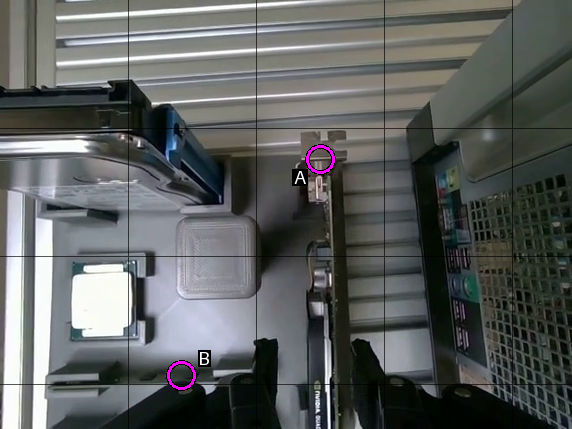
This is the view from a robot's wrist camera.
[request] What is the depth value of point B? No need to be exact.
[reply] about 25 centimeters
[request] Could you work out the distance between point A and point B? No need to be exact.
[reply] about 19 centimeters
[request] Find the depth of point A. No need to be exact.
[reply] about 15 centimeters
